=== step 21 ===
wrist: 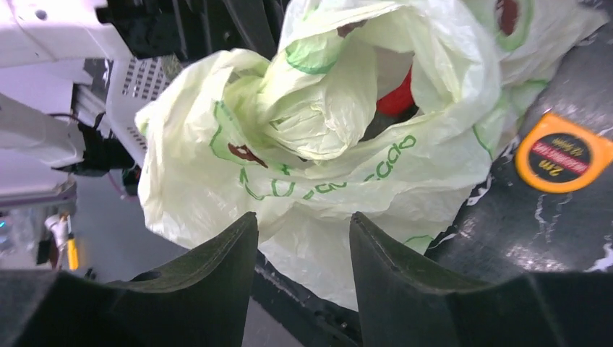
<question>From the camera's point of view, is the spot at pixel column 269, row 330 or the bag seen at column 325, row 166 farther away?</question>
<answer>the spot at pixel column 269, row 330</answer>
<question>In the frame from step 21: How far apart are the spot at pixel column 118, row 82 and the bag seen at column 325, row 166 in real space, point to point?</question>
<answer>44.5 centimeters</answer>
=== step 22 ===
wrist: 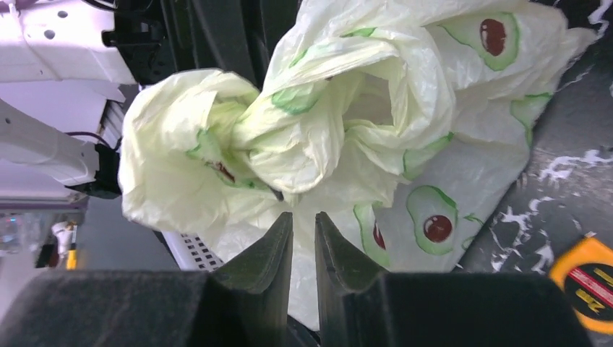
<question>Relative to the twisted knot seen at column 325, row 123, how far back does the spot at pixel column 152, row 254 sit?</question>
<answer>47.7 centimeters</answer>
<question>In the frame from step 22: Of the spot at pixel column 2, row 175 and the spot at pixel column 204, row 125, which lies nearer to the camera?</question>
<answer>the spot at pixel column 204, row 125</answer>
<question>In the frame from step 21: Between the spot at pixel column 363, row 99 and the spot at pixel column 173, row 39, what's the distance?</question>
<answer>18.9 centimeters</answer>
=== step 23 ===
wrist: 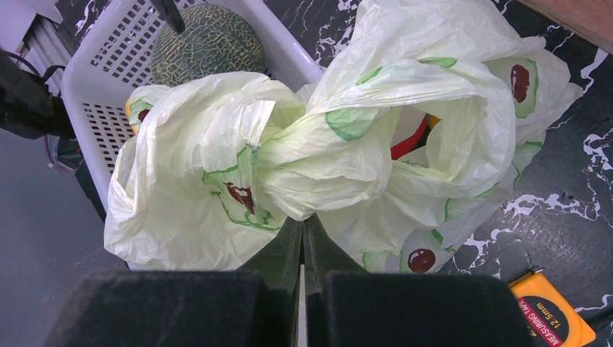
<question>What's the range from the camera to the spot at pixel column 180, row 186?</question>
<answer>12.0 centimeters</answer>
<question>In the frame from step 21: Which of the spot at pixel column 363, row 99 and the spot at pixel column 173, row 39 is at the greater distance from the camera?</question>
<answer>the spot at pixel column 173, row 39</answer>
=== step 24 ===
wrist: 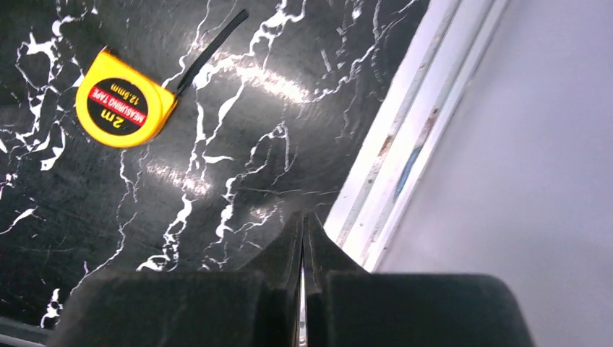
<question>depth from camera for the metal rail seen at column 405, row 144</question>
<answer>29.4 centimeters</answer>
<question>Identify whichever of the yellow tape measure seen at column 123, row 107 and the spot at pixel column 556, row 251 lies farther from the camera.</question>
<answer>the yellow tape measure seen at column 123, row 107</answer>
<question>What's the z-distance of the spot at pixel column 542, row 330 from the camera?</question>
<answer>17.4 centimeters</answer>
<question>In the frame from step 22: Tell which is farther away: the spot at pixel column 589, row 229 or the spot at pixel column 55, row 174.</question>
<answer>the spot at pixel column 55, row 174</answer>
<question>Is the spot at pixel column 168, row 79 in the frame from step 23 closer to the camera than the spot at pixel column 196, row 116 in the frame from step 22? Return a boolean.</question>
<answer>false</answer>
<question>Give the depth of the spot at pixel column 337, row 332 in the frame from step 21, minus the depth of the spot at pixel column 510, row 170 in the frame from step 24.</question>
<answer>15.7 centimeters</answer>
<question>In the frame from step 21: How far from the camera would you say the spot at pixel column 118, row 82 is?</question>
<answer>47.0 centimeters</answer>
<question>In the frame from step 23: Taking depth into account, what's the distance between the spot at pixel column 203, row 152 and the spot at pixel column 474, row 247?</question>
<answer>26.7 centimeters</answer>
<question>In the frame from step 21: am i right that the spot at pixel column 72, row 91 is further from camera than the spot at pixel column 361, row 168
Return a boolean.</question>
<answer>true</answer>
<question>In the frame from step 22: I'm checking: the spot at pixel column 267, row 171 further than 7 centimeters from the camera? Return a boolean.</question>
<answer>true</answer>
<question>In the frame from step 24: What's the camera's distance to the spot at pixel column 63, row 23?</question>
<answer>22.0 centimeters</answer>
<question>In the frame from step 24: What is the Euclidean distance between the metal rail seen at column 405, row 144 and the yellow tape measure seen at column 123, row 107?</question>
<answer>23.4 centimeters</answer>
